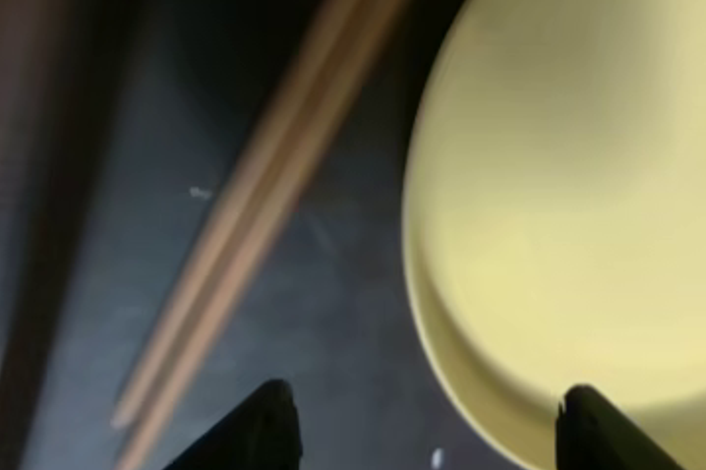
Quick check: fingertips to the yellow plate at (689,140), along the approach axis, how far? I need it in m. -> About 0.107 metres.
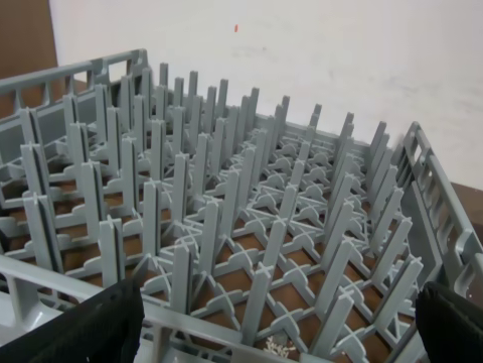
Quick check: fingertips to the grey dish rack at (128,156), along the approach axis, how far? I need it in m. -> About 0.220 metres.
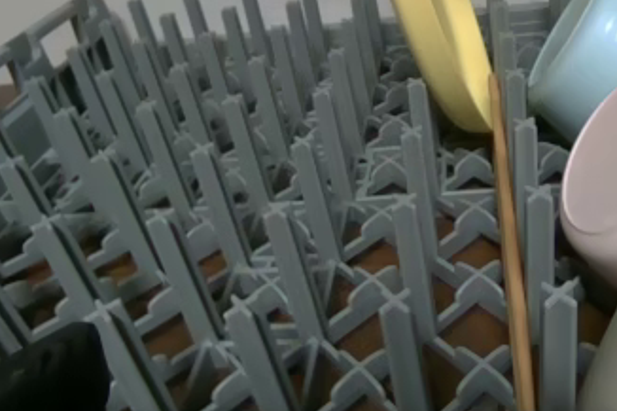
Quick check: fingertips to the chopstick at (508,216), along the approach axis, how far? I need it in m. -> About 0.177 metres.
